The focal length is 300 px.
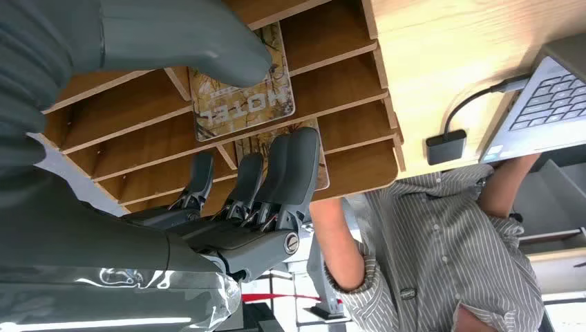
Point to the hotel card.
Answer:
(242, 104)

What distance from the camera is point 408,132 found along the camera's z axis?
36.6 cm
